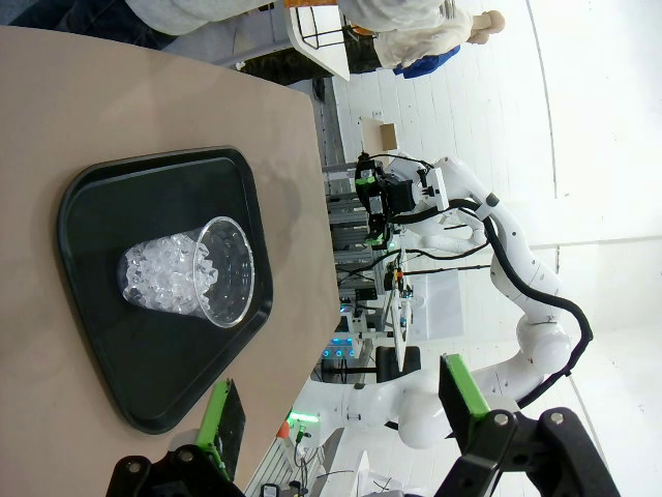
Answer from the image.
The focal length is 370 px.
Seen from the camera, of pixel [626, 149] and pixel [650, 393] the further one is pixel [626, 149].
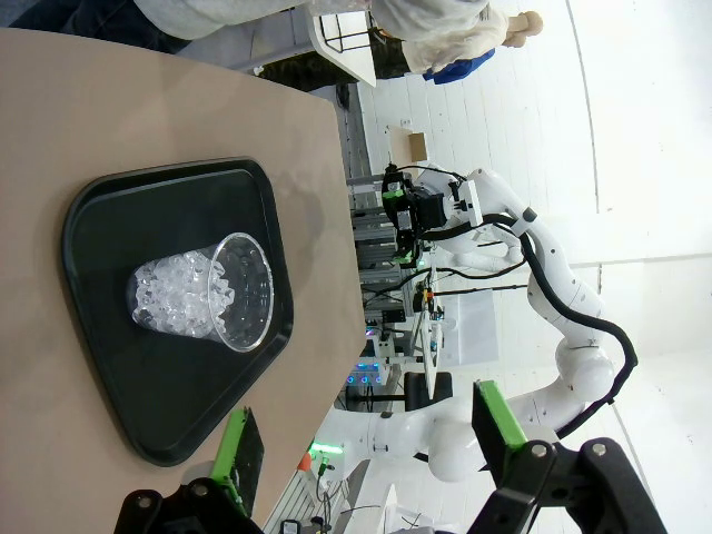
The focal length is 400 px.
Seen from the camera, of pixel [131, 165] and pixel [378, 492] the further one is pixel [378, 492].
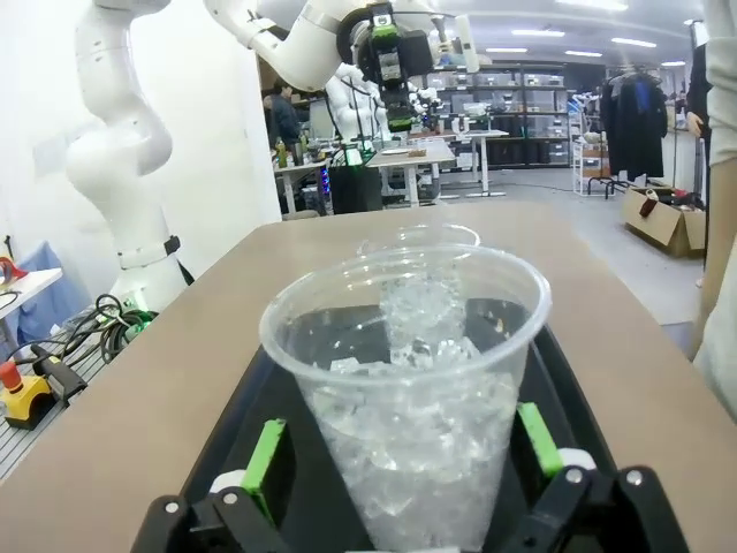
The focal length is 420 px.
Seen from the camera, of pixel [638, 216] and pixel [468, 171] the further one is pixel [468, 171].
